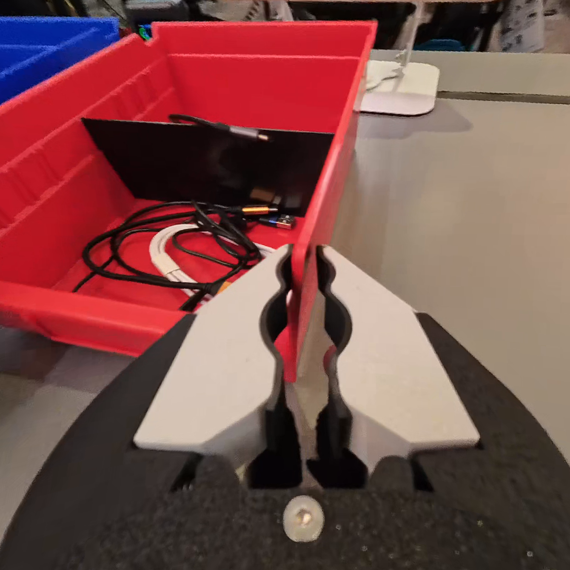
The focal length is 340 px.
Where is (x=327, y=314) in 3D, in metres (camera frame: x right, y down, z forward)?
(0.014, 0.010, 0.112)

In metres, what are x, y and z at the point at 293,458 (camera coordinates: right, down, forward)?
(0.005, 0.086, 0.170)

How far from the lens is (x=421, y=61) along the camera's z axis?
49.7 centimetres

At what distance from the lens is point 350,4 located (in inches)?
58.54

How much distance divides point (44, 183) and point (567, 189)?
1.342 ft

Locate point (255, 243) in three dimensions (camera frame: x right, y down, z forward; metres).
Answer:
(-0.021, -0.030, 0.252)

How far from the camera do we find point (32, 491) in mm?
60

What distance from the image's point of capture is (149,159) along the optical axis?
27.3cm

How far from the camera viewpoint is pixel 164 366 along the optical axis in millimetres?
82

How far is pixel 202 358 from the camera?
0.271ft

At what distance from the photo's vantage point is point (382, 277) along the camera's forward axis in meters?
0.238

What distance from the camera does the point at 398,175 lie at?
316mm

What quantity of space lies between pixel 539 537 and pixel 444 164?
33.3cm

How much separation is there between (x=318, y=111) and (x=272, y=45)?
69 mm

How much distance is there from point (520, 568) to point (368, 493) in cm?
2.1

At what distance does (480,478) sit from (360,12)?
6.342 feet

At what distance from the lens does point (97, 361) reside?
0.720ft
